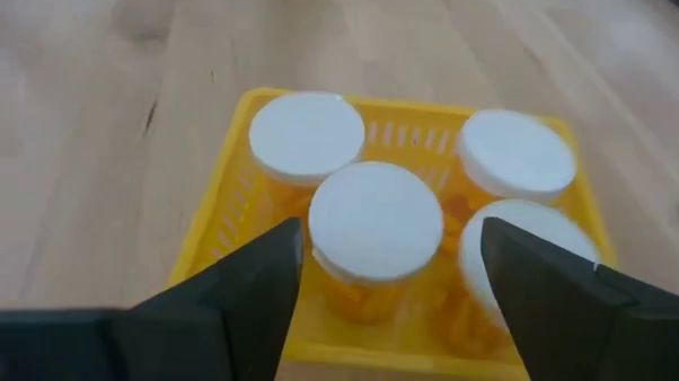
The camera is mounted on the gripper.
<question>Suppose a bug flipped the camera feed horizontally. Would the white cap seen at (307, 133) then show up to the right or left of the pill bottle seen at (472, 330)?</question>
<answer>right</answer>
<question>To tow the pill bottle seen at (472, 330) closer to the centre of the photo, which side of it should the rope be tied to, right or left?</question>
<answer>left</answer>
